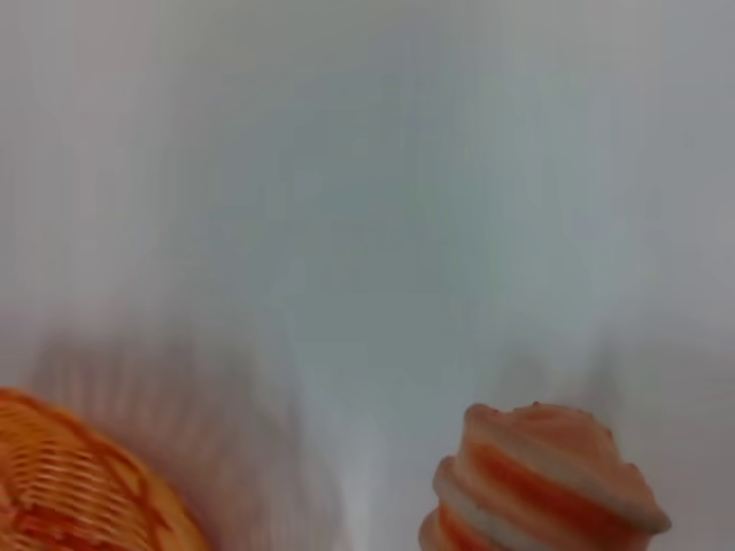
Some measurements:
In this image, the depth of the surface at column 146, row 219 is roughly 297 millimetres.
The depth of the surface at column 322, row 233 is 258 millimetres.
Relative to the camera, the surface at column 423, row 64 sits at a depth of 240 millimetres.
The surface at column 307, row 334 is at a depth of 260 millimetres.
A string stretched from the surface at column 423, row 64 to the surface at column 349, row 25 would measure 34 millimetres.
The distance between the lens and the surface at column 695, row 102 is 202 millimetres.
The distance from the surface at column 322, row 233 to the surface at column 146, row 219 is 87 millimetres.
